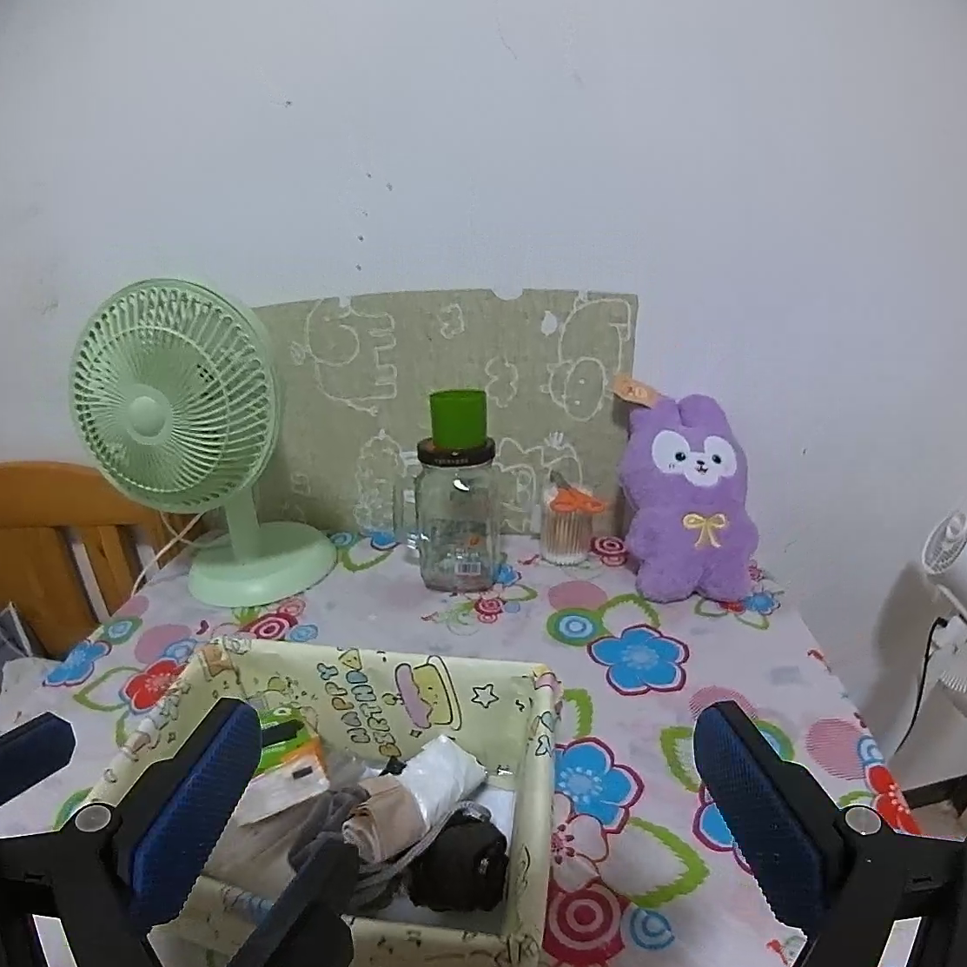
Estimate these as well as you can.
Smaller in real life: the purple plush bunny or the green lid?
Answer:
the green lid
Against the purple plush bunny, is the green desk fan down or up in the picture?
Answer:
up
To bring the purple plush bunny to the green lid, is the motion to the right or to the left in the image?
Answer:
left
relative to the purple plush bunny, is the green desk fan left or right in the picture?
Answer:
left
